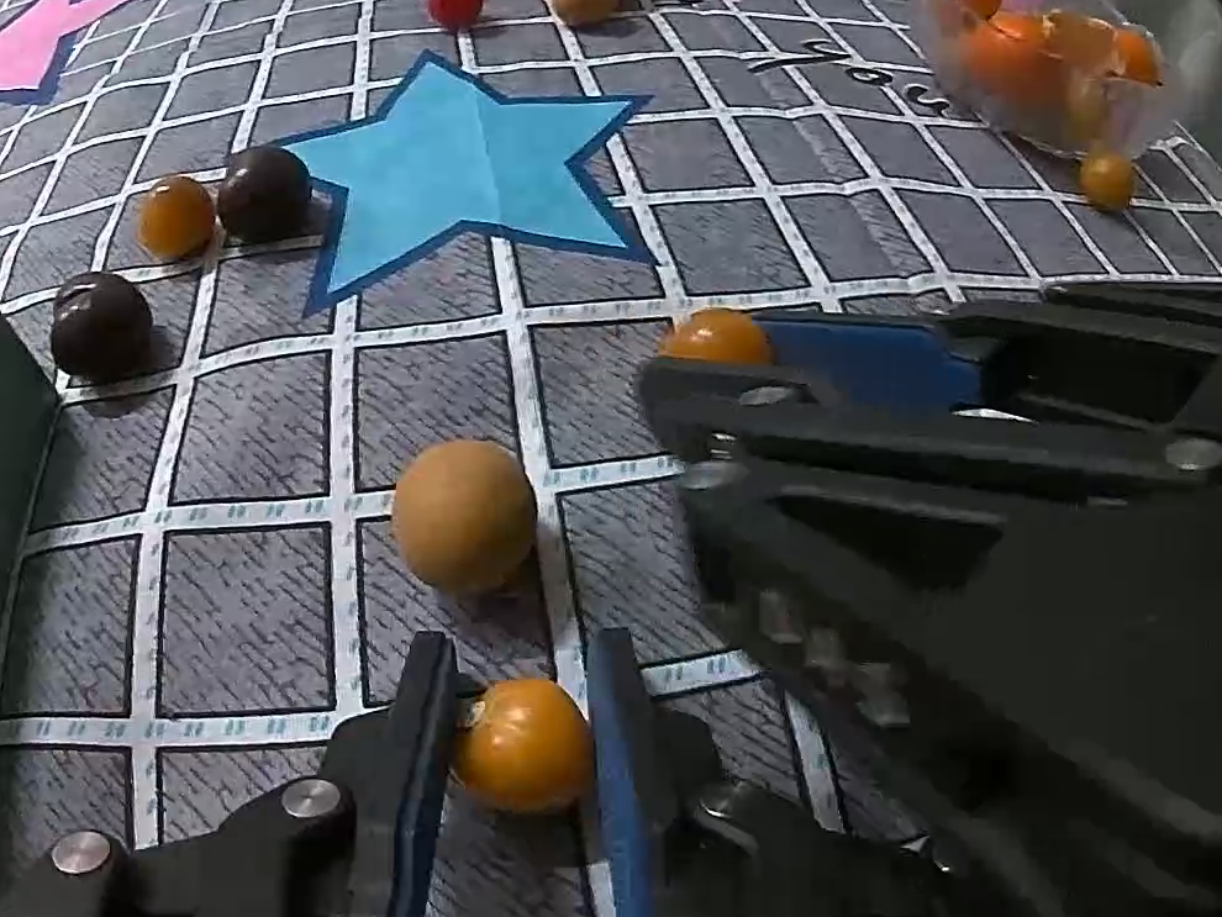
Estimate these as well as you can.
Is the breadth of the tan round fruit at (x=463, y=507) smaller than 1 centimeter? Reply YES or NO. NO
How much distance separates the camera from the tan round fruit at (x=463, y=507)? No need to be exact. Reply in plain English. Looks like 12 centimeters.
